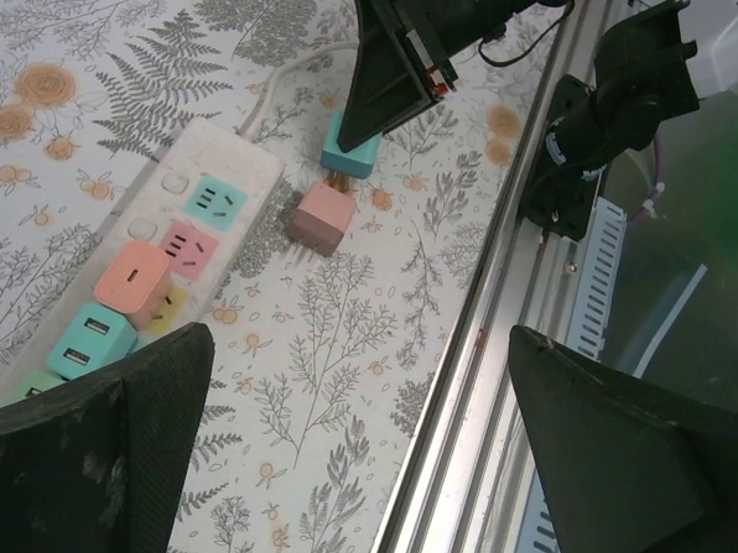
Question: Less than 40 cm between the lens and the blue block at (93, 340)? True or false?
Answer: True.

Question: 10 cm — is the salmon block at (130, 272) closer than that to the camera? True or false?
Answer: False.

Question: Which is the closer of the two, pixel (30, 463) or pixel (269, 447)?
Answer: pixel (30, 463)

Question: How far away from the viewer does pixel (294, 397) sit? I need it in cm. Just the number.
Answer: 34.5

